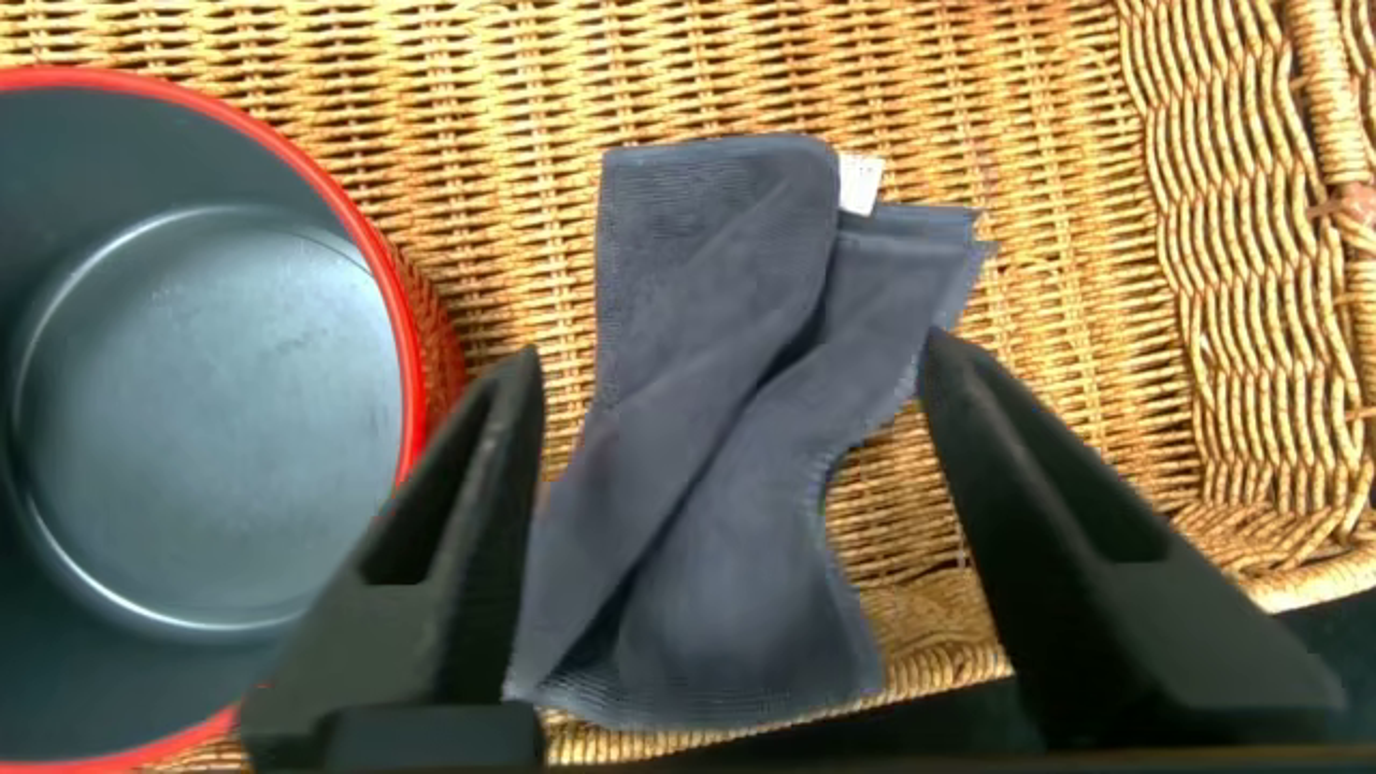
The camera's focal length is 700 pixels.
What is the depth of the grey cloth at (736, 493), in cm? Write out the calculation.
Physical size ≈ 16.2 cm
Edge pixels: (689, 729), (807, 138)
Apparent size = √((807 - 689)² + (729 - 138)²) = 603 px
Depth = focal length · physical size / apparent size = 700 · 16.2 / 603 = 18.8 cm
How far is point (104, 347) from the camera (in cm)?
20.2
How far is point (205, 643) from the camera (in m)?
0.19
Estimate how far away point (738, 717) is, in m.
0.16
